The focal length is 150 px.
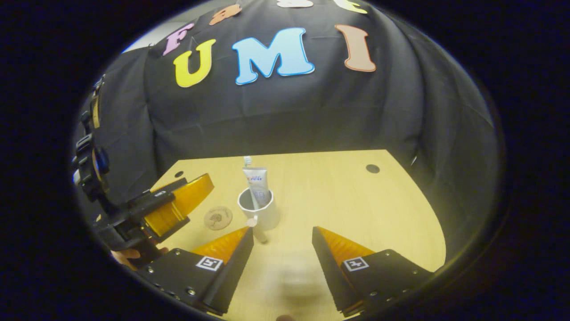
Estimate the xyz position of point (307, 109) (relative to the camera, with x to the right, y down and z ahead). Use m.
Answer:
(0.091, -0.256, 0.540)

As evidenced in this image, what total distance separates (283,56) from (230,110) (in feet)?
1.19

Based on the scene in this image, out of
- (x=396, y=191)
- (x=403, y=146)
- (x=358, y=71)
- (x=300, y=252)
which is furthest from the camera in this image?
(x=403, y=146)

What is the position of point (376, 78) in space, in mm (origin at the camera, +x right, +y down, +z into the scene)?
(382, -407, 402)

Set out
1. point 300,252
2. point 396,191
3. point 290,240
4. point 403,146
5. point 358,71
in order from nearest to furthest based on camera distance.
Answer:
point 300,252 → point 290,240 → point 396,191 → point 358,71 → point 403,146

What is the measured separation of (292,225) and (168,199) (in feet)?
0.88

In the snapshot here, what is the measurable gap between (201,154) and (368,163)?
861 mm

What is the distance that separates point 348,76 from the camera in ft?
1.41

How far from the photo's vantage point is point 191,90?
1.746ft

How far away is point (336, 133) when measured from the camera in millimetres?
584

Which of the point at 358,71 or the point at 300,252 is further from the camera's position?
the point at 358,71

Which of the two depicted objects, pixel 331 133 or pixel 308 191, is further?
pixel 331 133

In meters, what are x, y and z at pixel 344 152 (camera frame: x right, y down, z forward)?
(0.249, -0.060, 0.575)

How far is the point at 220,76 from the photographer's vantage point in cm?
48.9

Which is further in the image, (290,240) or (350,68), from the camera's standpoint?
(350,68)

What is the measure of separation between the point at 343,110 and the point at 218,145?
63.3cm

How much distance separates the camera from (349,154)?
0.55m

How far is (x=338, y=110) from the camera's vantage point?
523mm

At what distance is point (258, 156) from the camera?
61.7 cm

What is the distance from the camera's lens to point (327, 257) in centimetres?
8.5

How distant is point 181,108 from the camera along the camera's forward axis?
23.27 inches

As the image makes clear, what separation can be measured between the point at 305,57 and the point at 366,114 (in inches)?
14.58

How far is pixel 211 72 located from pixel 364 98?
27.73 inches
